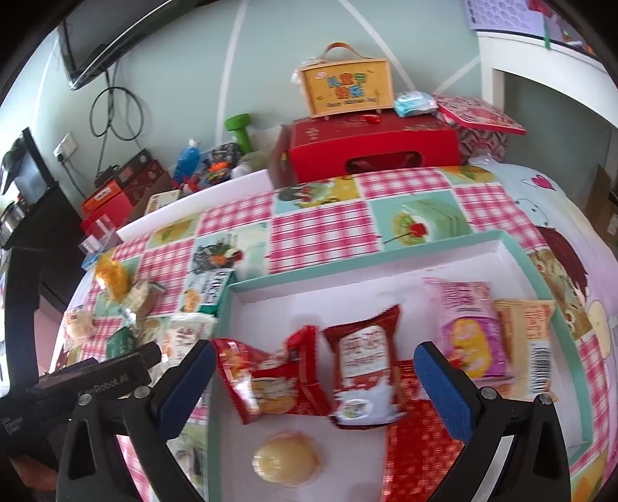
In the comparison between the red box at x=370, y=151 and the pink packet at x=471, y=331, the closer to the camera is the pink packet.
As the crow flies, the pink packet at x=471, y=331 to the teal-rimmed white tray at x=389, y=280 is 10.0 centimetres.
As the crow flies, the yellow handled case at x=347, y=87 to point x=160, y=328 is 57.7 centimetres.
Point x=160, y=328 sits 24.7 centimetres from the camera.
The yellow jelly cup at x=286, y=461 and the red box at x=370, y=151 sit about 44.8 centimetres from each other.
